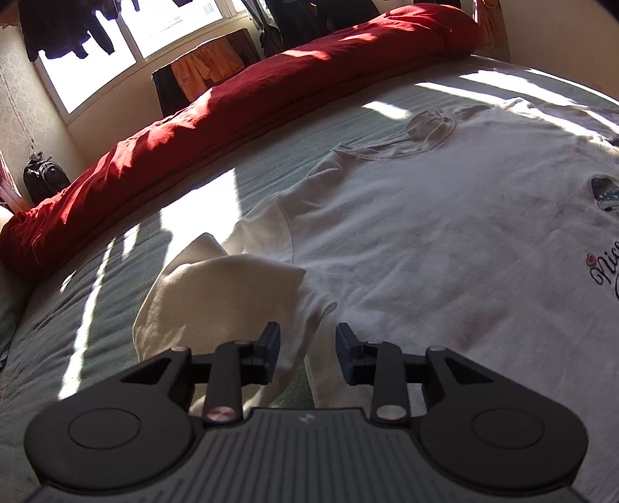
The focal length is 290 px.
1. how far away is the bed located at (116, 279) from the camera in this shot
(in cm)
40.1 centimetres
2. how far away is the sleeve located at (217, 294) from the camera in this shot
(in cm)
18.6 centimetres
3. how far away is the collar located at (406, 147) from the camera in this shot
(in cm)
34.5 centimetres
4. how far away is the spot at pixel (105, 233) from the camera in this shot
(in cm)
60.0 centimetres
5. how far away is the spot at pixel (210, 86) from the camera in this shot
(in cm)
136.1 centimetres
6. how far away is the rolled red blanket located at (232, 101) from the camera in this shot
(in cm)
59.6 centimetres
7. Depth to the spot at pixel (243, 228), please. (in cm)
31.2 centimetres
